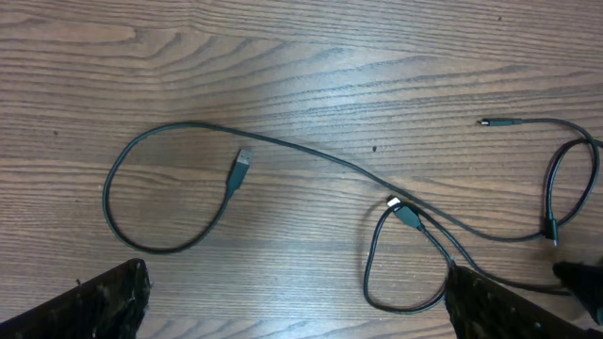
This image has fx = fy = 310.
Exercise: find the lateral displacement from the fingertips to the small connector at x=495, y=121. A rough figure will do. 20 cm right or so.
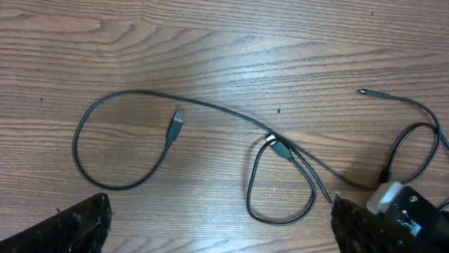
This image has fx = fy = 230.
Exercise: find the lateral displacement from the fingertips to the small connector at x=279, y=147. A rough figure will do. 7 cm right or so.
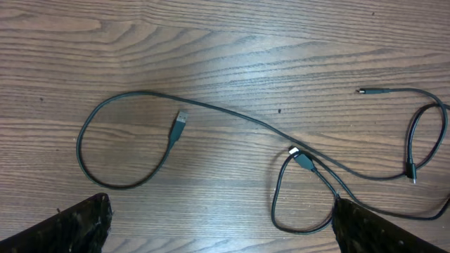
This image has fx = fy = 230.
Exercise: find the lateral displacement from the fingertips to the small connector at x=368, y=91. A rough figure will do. 20 cm right or so.
